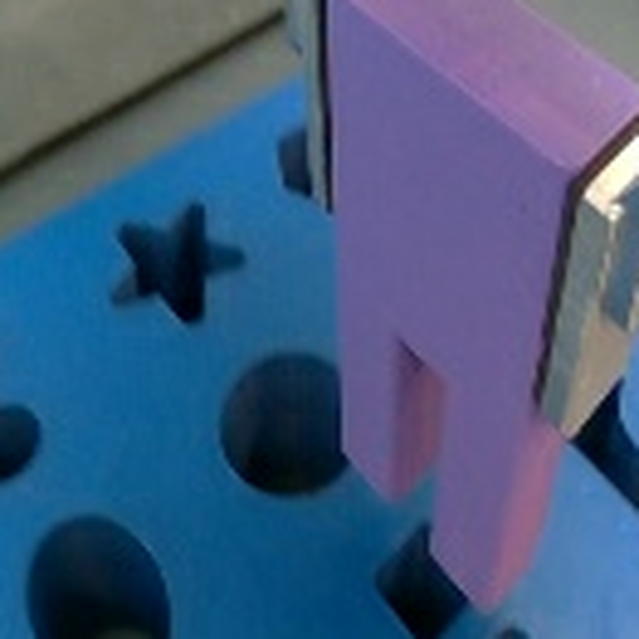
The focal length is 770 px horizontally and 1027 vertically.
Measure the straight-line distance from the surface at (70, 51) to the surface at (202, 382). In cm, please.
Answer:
19.2
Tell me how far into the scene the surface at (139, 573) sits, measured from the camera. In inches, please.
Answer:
8.7
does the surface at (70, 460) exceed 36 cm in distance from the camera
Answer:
Nope
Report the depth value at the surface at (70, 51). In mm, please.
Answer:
377
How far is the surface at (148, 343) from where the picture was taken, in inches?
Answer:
9.7
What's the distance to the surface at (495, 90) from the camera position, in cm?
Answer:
11.8
